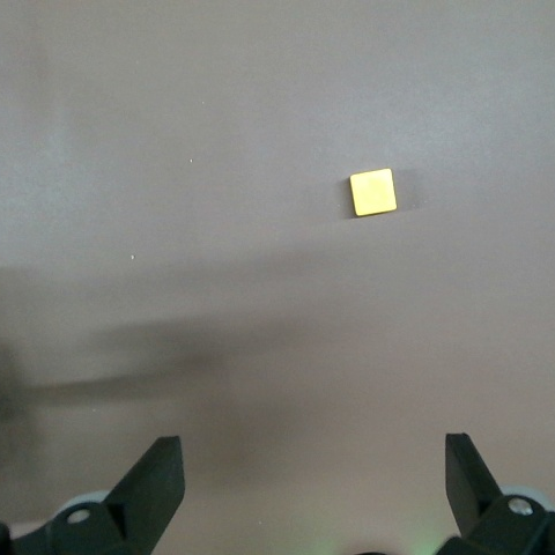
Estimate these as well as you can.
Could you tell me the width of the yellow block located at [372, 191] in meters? 0.05 metres
